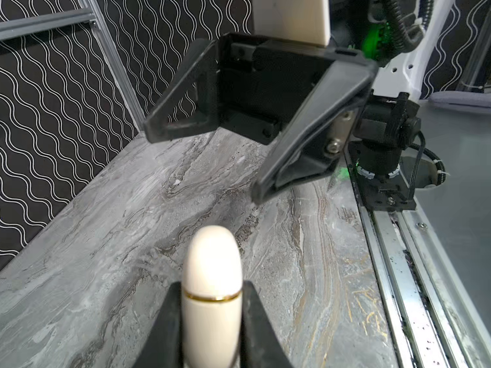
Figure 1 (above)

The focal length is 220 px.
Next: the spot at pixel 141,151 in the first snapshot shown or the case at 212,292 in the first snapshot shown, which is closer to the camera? case at 212,292 in the first snapshot shown
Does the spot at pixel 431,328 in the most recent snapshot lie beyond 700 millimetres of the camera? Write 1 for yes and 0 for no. 0
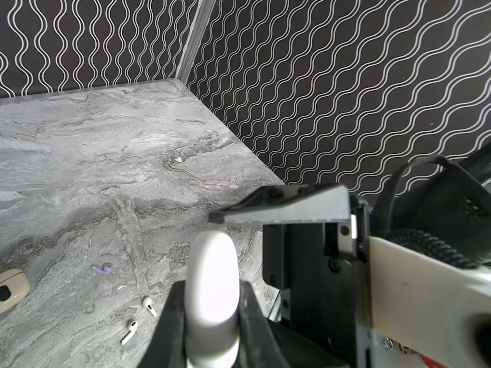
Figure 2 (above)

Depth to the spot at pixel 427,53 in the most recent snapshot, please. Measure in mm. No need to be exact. 544
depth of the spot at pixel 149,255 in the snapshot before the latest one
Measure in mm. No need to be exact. 403
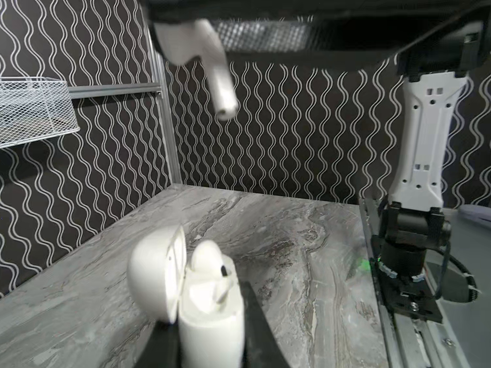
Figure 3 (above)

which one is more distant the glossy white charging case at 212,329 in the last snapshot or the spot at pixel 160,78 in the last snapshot spot at pixel 160,78 in the last snapshot
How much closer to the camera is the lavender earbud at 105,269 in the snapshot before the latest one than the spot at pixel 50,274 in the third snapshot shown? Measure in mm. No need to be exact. 134
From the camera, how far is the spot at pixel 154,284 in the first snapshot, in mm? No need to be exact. 362
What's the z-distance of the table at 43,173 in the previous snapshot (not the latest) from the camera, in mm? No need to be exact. 375
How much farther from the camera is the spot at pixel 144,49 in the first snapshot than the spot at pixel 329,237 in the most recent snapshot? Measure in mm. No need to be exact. 98
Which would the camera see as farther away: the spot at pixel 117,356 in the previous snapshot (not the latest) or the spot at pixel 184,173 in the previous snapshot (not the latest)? spot at pixel 184,173 in the previous snapshot (not the latest)
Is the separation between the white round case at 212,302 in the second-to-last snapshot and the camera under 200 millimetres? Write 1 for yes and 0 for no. 1
